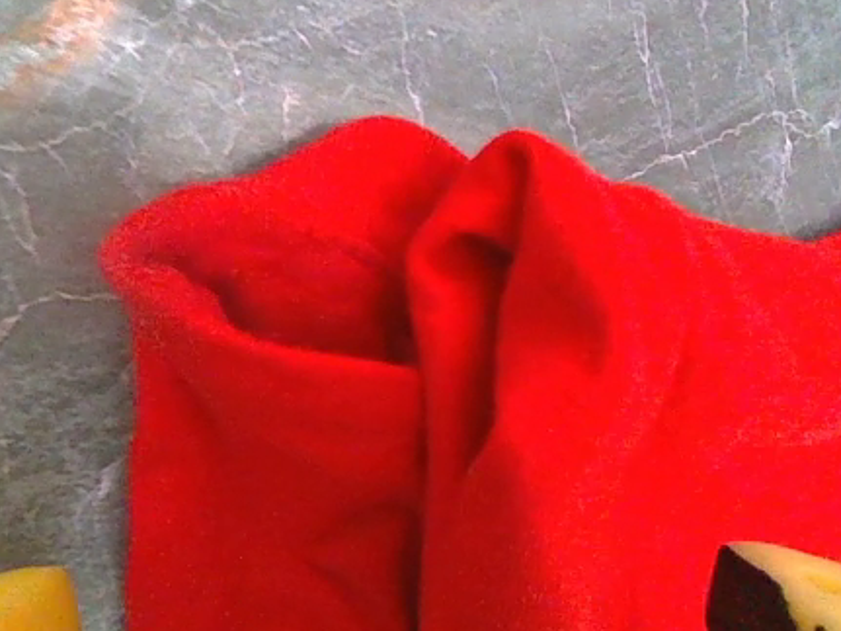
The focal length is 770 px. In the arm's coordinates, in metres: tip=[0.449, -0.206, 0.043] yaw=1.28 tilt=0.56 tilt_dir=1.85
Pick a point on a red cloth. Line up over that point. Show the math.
Red cloth: at (471, 407)
Spot straight below the gripper: (358, 553)
Offset right in the image ≈ 0.014 m
Offset up in the image ≈ 0.020 m
Image right, in the arm's axes = (cos(yaw), sin(yaw)) = (cos(1.28), sin(1.28)) = (0.287, 0.958)
Image up, in the arm's axes = (-sin(yaw), cos(yaw)) = (-0.958, 0.287)
Move = offset right · image right + offset up · image up = 0.014 · (0.287, 0.958) + 0.020 · (-0.958, 0.287) = (-0.015, 0.019) m
Target = tip + move = (0.449, -0.206) + (-0.015, 0.019) = (0.434, -0.187) m
Distance to move = √((-0.015)² + 0.019²) = 0.024 m
Lined up to begin with (within 0.02 m)? 0.024 ≥ 0.02, so no
